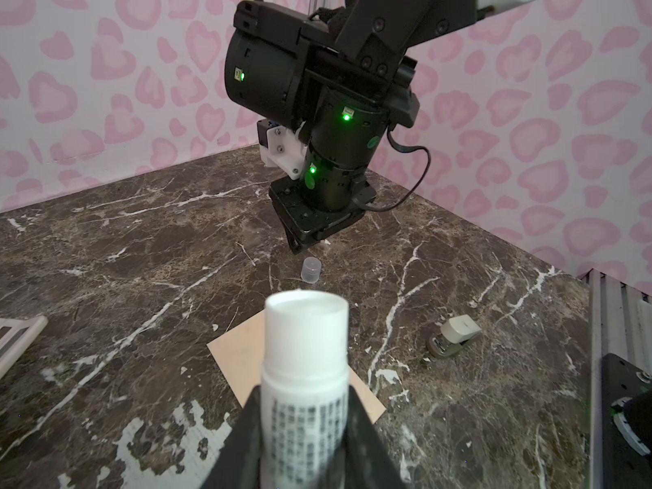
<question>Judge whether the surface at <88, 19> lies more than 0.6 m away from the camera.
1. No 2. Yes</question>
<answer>1. No</answer>
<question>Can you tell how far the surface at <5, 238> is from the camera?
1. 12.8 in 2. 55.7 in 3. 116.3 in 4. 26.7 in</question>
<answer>1. 12.8 in</answer>
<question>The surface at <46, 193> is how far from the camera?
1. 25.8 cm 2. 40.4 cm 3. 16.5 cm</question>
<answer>2. 40.4 cm</answer>
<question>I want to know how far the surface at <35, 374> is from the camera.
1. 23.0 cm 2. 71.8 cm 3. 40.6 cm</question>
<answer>1. 23.0 cm</answer>
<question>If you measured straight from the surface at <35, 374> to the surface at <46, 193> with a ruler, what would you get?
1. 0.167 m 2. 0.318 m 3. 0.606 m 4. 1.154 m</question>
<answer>2. 0.318 m</answer>
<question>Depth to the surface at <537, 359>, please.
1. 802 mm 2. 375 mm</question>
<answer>2. 375 mm</answer>
